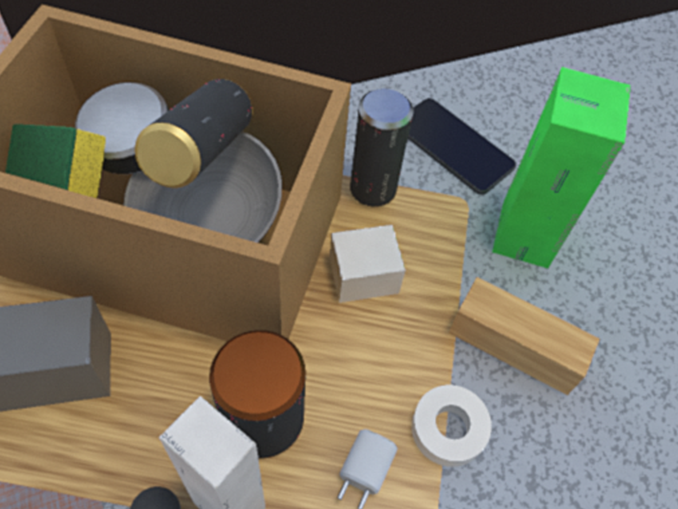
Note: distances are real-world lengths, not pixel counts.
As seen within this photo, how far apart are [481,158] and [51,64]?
46.5cm

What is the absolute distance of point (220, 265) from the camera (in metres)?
0.54

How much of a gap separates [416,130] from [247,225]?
267 mm

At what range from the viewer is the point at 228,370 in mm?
527

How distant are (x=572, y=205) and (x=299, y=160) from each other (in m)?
0.27

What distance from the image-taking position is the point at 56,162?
57.7cm

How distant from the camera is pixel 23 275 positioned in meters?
0.66

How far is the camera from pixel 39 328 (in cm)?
57.4

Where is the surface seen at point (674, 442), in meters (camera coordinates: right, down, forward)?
(0.314, 0.176, 0.630)

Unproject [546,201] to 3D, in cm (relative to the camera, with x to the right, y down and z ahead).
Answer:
(19.6, -5.0, 63.9)

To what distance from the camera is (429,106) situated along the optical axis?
831 mm

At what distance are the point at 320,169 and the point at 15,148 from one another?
27.2cm

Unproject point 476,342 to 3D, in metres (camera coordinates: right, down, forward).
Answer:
(0.134, 0.085, 0.661)

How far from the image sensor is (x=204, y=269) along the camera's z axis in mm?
550

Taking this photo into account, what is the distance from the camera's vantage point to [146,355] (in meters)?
0.65

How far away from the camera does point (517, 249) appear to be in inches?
28.07
